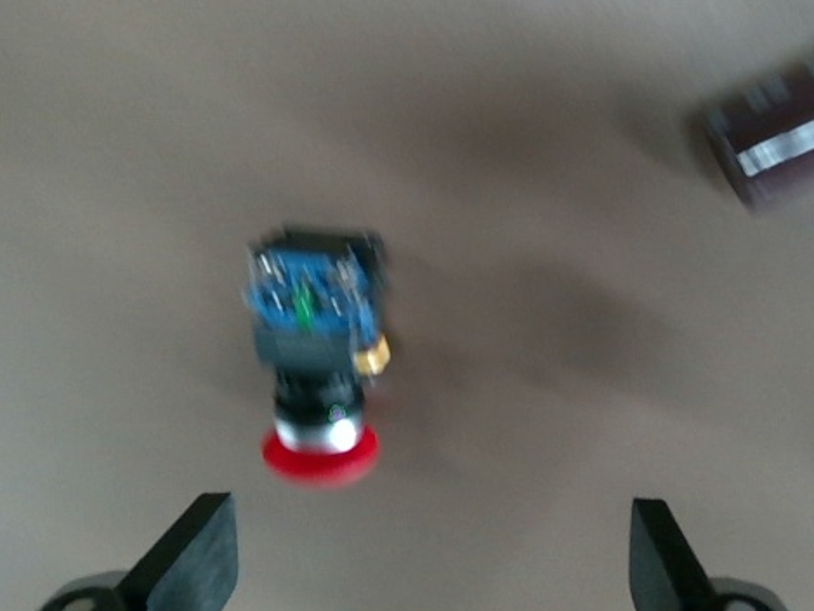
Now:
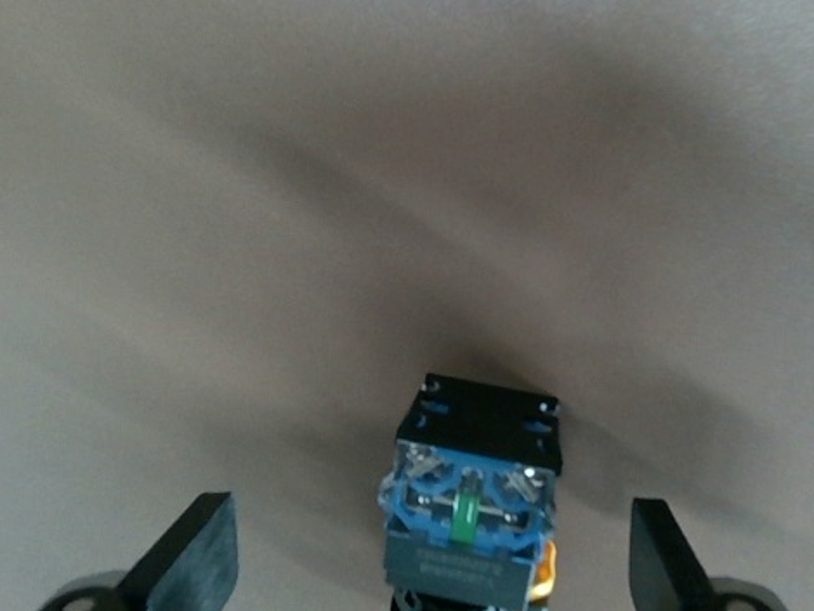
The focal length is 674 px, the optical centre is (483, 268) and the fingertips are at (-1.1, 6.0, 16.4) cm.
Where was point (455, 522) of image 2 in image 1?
[298, 313]
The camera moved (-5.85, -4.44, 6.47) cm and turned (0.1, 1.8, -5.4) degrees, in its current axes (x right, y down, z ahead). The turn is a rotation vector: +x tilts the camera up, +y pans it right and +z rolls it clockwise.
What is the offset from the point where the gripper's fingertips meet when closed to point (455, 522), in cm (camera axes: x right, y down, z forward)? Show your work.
Same point in image 1: (298, 313)
Lens distortion: small
With the camera's turn undone = (298, 313) rotated by (-0.1, -1.8, 5.4) degrees = (272, 296)
Disparity in y = 296 - 522 = -226 px
Pixels from centre = 296 - 268 = 28 px
Depth = (focal length * move down - pixels from centre * move ahead) / disparity = (674 * (-4.44) - 28 * 6.47) / (-226) = (-2992.56 - 181.16) / (-226) = -3173.72 / (-226) = 14.0 cm
Right of the camera = (x - centre x) * depth / focal length = (455 - 483) * 14.0 / 674 = -0.6 cm
Down from the camera = (y - centre y) * depth / focal length = (522 - 268) * 14.0 / 674 = 5.3 cm
Offset = (right, down, depth) - fingertips = (-0.6, 5.3, 14.0) - (-1.1, 6.0, 16.4) = (0.5, -0.7, -2.4) cm
Would closing now pinch that exact spot? yes
